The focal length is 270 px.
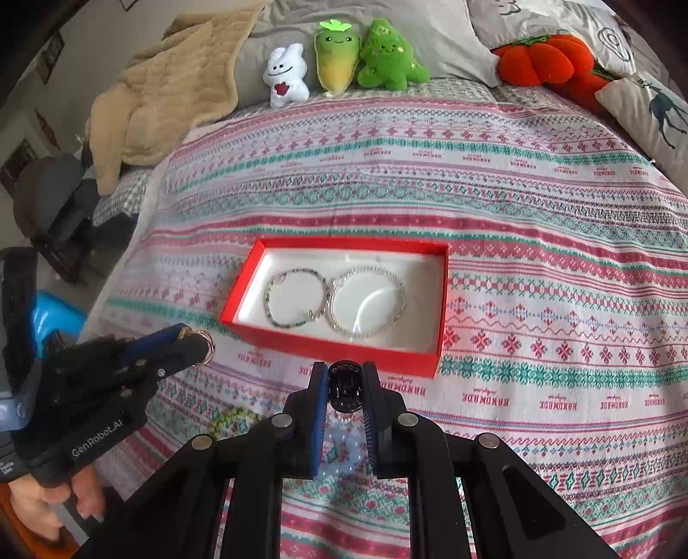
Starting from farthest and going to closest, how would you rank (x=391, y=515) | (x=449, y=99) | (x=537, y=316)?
(x=449, y=99), (x=537, y=316), (x=391, y=515)

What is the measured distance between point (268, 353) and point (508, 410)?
0.725 feet

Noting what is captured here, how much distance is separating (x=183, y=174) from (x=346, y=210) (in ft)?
1.547

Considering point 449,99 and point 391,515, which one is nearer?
point 391,515

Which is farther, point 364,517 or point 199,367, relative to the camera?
point 199,367

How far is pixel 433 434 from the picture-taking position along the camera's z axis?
6.8 centimetres

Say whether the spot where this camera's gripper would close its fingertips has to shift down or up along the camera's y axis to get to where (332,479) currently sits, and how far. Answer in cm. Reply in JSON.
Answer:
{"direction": "down", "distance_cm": 10.6}

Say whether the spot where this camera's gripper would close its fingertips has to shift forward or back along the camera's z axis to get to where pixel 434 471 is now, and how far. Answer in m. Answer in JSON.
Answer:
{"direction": "back", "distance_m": 0.075}

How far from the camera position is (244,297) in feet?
0.764

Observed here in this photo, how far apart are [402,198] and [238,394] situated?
0.267 meters

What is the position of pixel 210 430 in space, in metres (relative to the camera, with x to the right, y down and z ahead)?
(-0.131, 0.126, 0.214)

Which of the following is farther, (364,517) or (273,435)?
(364,517)

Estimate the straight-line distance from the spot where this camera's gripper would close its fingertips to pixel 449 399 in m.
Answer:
0.107

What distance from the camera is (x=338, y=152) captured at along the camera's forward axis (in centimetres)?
36.3

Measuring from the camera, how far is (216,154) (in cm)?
46.1

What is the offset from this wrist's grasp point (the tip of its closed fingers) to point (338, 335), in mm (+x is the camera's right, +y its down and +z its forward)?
(-6, -11, 72)

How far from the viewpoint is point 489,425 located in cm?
16.9

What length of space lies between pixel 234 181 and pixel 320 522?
0.475m

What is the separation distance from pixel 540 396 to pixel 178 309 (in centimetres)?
38.8

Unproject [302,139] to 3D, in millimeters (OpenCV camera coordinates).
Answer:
(-74, -280, 394)

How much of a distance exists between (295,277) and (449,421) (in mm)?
180

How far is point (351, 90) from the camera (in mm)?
498

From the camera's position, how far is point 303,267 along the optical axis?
0.790ft

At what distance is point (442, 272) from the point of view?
0.644ft

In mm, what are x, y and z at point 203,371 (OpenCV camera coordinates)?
(-149, 73, 244)

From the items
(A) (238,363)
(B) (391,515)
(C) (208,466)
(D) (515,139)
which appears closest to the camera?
(C) (208,466)

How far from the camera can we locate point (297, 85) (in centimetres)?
48.5
